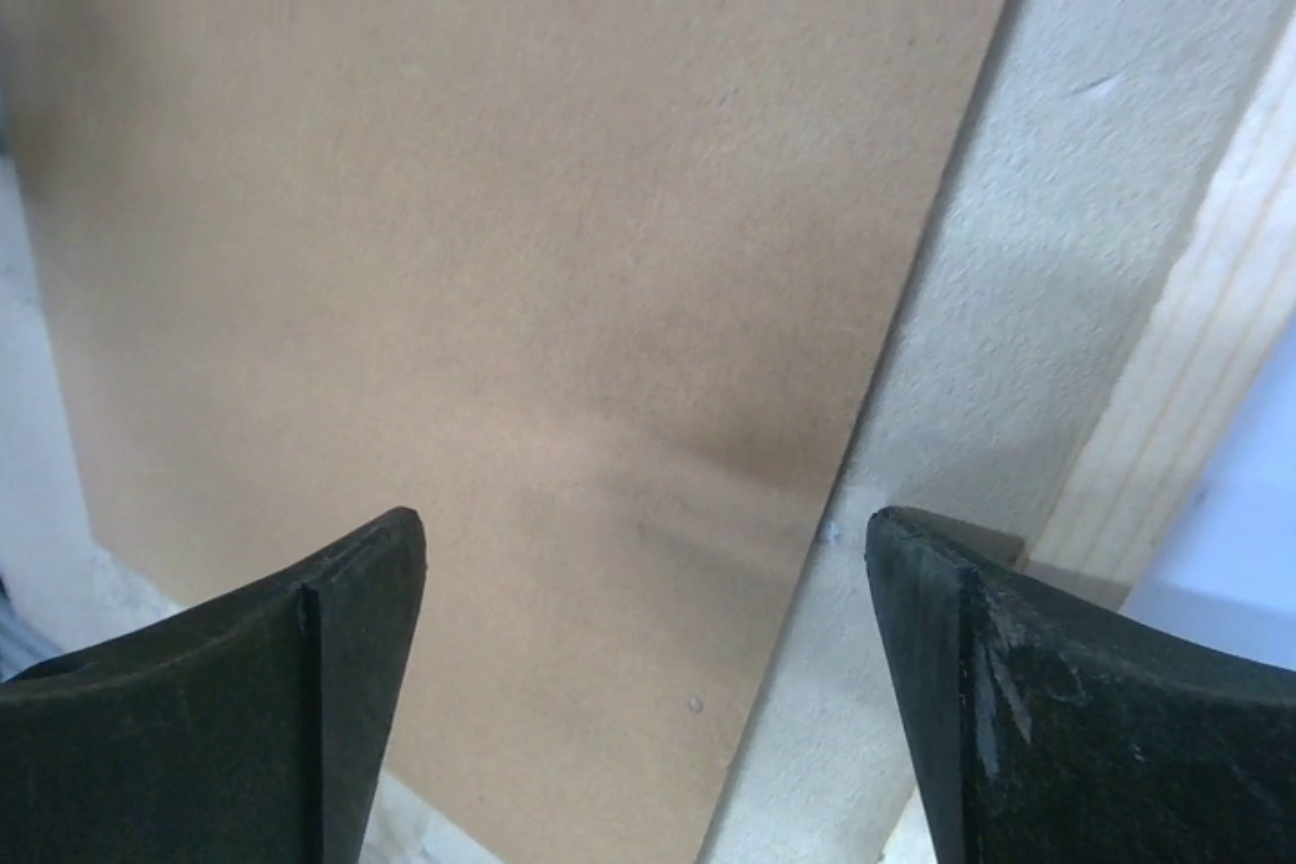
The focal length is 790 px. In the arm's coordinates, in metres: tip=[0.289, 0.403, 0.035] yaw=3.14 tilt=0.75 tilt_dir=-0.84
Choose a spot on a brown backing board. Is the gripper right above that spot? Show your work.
Brown backing board: at (474, 251)
Spot straight below the gripper: (709, 480)
Error right in the picture ~ -0.061 m
Error up in the picture ~ 0.045 m
Picture right, in the arm's axes = (cos(yaw), sin(yaw)) = (cos(3.14), sin(3.14)) = (-1.000, 0.002)
Picture up, in the arm's axes = (-sin(yaw), cos(yaw)) = (-0.002, -1.000)
Move = error right * picture right + error up * picture up = -0.061 * (-1.000, 0.002) + 0.045 * (-0.002, -1.000) = (0.061, -0.045) m
Target = tip + move = (0.289, 0.403) + (0.061, -0.045) = (0.350, 0.358) m
Distance to move = sqrt(0.061**2 + (-0.045)**2) = 0.076 m
Lined up (within 0.02 m)? 0.076 >= 0.02, so no
